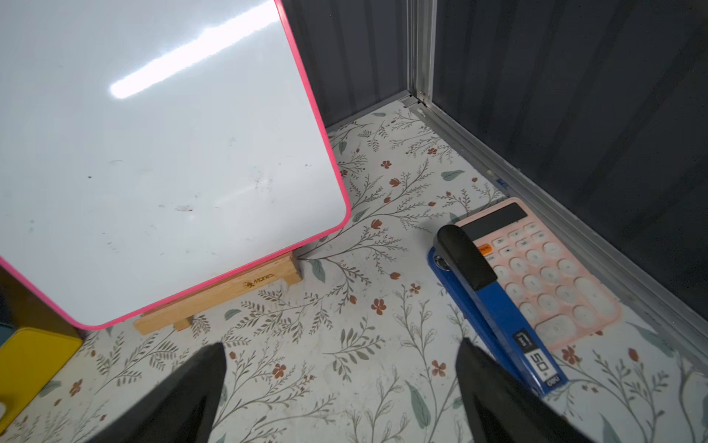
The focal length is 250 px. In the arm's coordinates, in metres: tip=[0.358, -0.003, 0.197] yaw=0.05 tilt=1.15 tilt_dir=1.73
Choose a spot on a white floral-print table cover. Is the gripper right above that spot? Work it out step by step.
White floral-print table cover: pixel (343, 346)
Where the gripper would land: (390, 401)
Offset right in the picture ~ -0.046 m
Offset up in the picture ~ 0.046 m
Picture right, in the arm's axes = (cos(yaw), sin(yaw)) = (cos(0.05), sin(0.05)) = (0.999, 0.050)
Picture up, in the arm's axes = (-sin(yaw), cos(yaw)) = (-0.050, 0.999)
Move = offset right * picture right + offset up * picture up = -0.046 * (0.999, 0.050) + 0.046 * (-0.050, 0.999) = (-0.048, 0.044) m
New position = tip + move = (0.358, -0.003) + (-0.048, 0.044) = (0.310, 0.041) m
Distance to move = sqrt((-0.048)**2 + 0.044**2) = 0.065 m
Lined up (within 0.02 m)? 0.065 >= 0.02, so no
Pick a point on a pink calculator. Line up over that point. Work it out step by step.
Pink calculator: pixel (561, 299)
Where the gripper would land: (390, 401)
Offset right in the picture ~ 0.174 m
Offset up in the picture ~ 0.071 m
Picture right, in the arm's axes = (cos(yaw), sin(yaw)) = (cos(0.05), sin(0.05)) = (0.999, 0.050)
Picture up, in the arm's axes = (-sin(yaw), cos(yaw)) = (-0.050, 0.999)
Move = offset right * picture right + offset up * picture up = 0.174 * (0.999, 0.050) + 0.071 * (-0.050, 0.999) = (0.170, 0.080) m
New position = tip + move = (0.358, -0.003) + (0.170, 0.080) = (0.528, 0.077) m
Distance to move = sqrt(0.170**2 + 0.080**2) = 0.188 m
Lined up already (within 0.02 m)? 0.188 >= 0.02, so no
